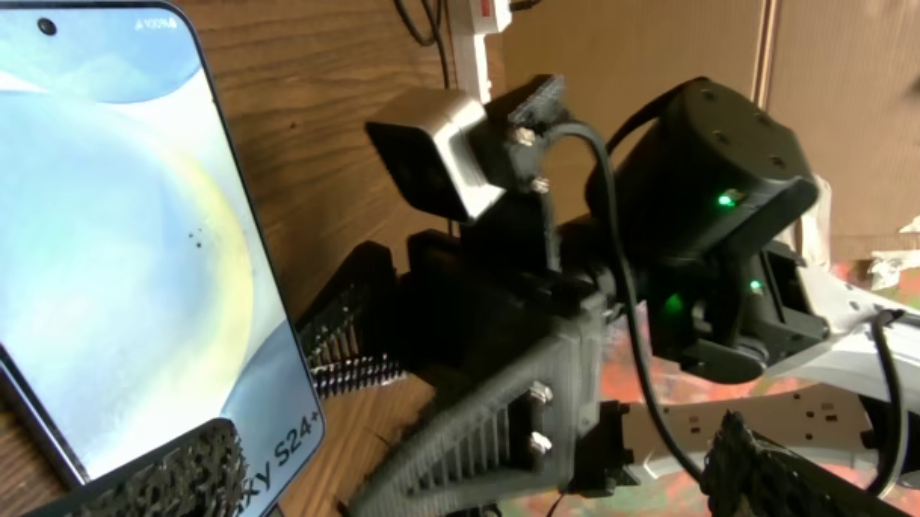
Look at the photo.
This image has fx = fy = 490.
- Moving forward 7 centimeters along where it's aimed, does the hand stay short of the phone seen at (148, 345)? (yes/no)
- no
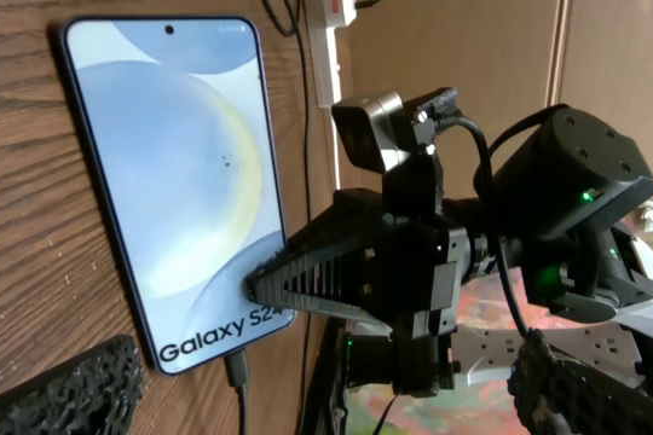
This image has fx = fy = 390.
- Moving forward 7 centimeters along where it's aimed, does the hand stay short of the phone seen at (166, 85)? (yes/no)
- yes
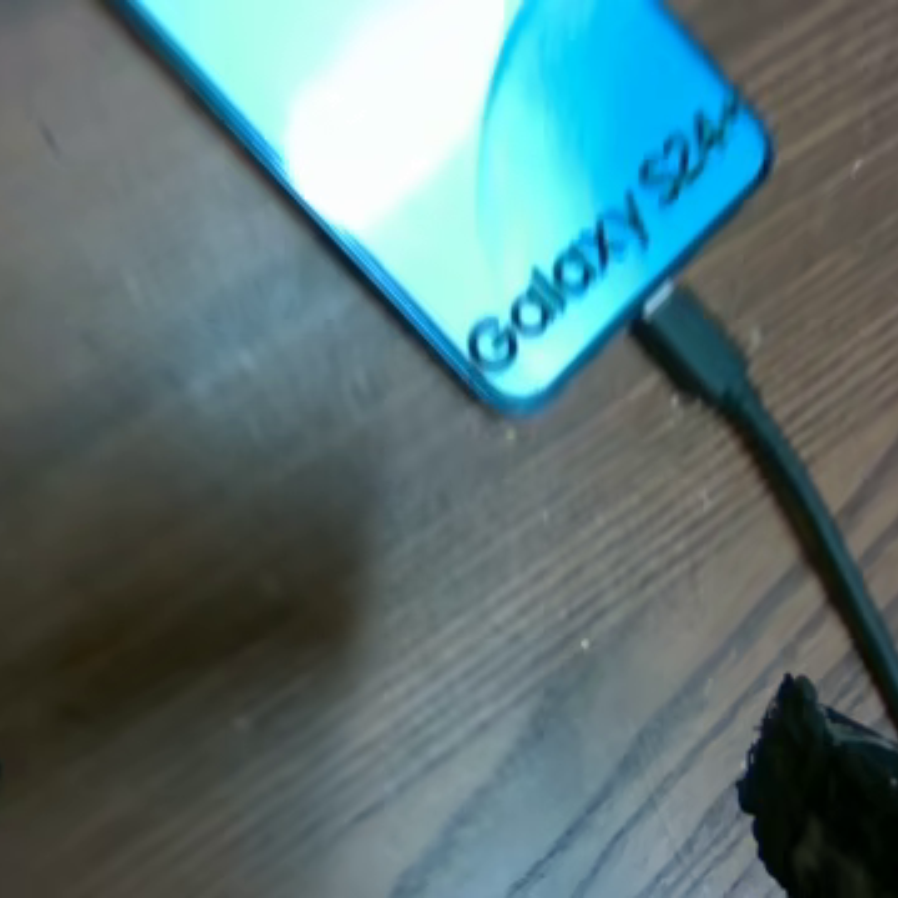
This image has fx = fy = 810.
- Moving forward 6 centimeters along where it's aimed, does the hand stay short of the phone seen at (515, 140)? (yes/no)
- yes
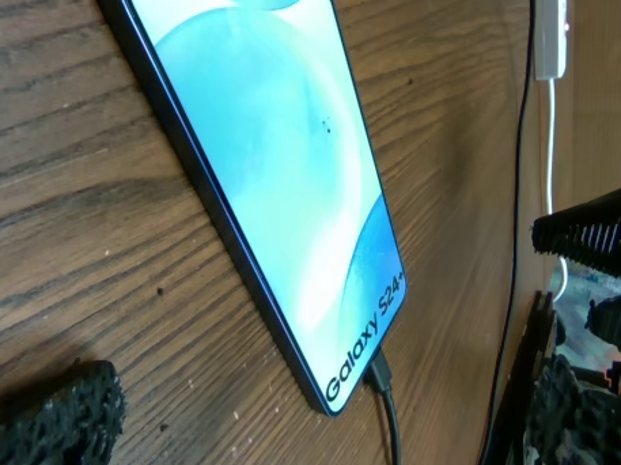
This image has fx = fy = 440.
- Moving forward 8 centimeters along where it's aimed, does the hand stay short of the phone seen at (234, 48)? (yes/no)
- no
